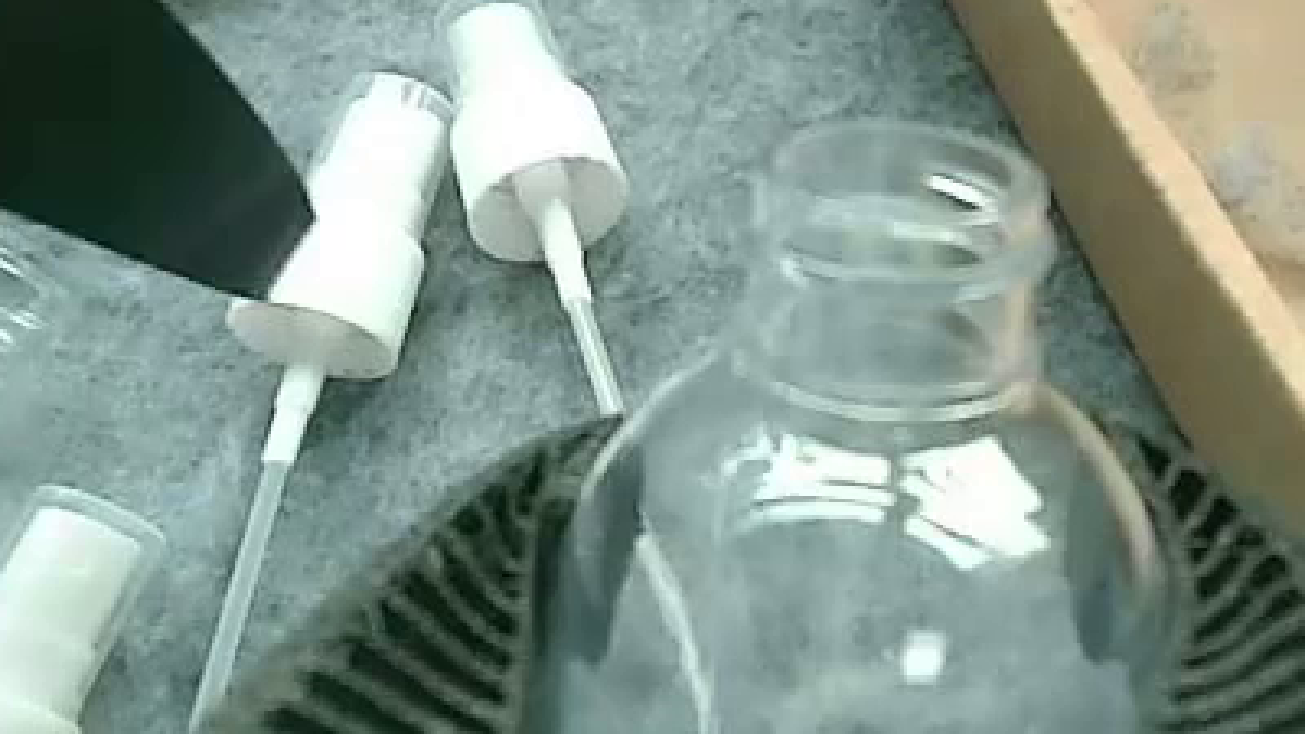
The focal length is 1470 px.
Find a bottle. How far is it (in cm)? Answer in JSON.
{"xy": [849, 676], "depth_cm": 9.0}
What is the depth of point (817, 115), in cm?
22.8
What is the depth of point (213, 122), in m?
0.125
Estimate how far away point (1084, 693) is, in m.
0.092
